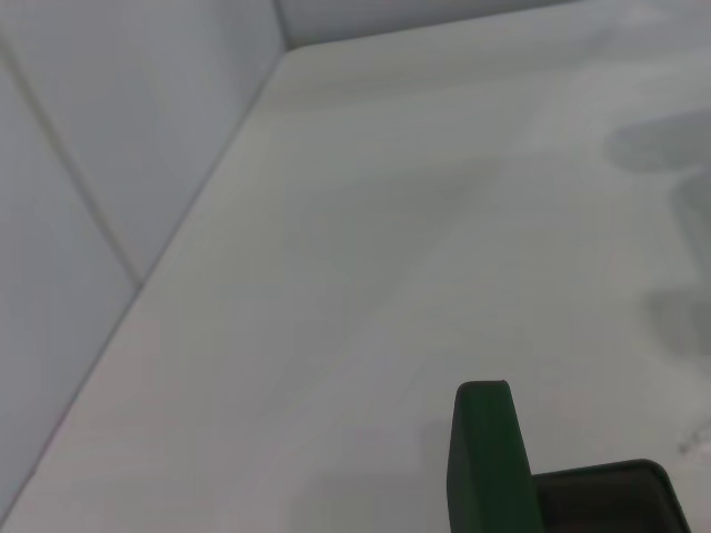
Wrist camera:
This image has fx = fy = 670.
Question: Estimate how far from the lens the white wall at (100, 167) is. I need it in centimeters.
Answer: 42.0 centimeters

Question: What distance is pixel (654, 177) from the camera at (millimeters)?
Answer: 417 millimeters

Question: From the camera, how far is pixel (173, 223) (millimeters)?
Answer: 498 millimeters

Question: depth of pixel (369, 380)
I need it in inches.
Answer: 13.3 inches

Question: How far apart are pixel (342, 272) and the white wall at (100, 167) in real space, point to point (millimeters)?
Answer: 163 millimeters

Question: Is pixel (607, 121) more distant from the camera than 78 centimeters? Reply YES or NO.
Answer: NO

